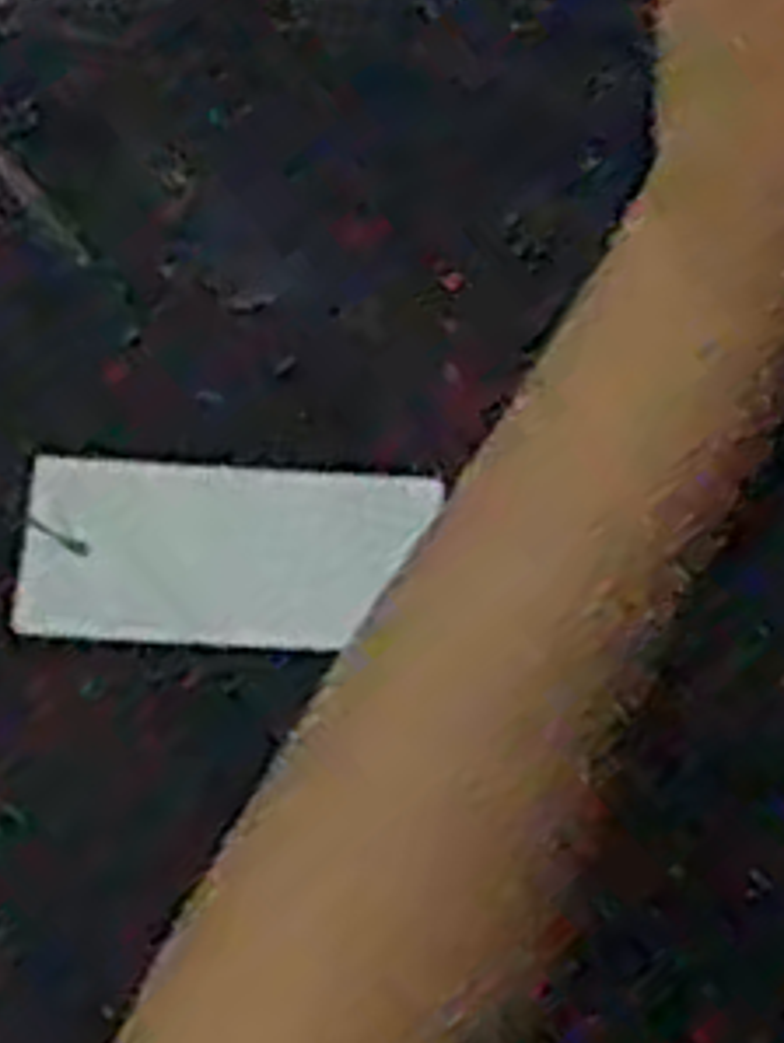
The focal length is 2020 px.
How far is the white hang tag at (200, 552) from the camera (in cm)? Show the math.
Opposite edges: (21, 544), (400, 566)
True span: about 8.4 cm
Span in pixels = sqrt((400 - 21)^2 + (566 - 544)^2) = 380 px
Depth = focal length * true span / span in pixels = 2020 * 8.4 / 380 = 44.7 cm
